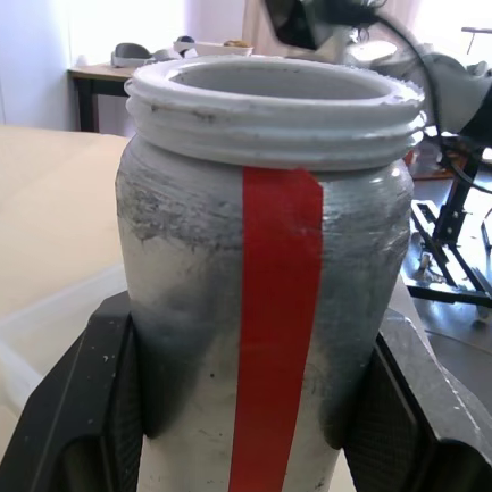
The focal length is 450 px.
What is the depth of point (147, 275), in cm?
6.5
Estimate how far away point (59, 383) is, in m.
0.07
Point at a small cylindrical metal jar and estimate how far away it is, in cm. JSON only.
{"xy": [242, 448], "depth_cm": 7.2}
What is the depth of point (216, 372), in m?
0.07
